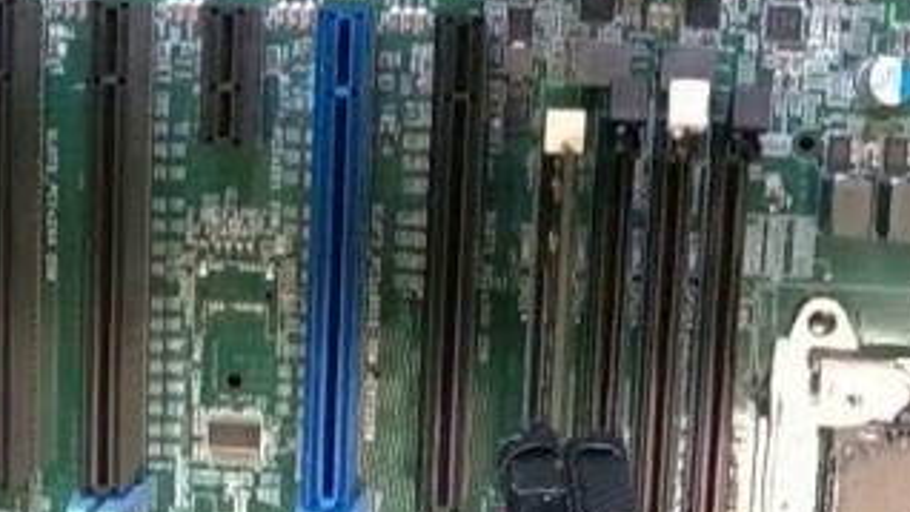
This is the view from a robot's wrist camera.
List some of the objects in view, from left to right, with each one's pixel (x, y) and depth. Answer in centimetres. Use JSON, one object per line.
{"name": "black PCIe slot", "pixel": [121, 81], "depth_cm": 19.5}
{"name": "black RAM slot", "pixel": [233, 50], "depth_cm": 19.4}
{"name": "black PCIe slot", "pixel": [459, 90], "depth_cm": 19.4}
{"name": "black PCIe slot", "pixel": [548, 367], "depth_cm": 20.5}
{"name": "black PCIe slot", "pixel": [613, 178], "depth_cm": 20.0}

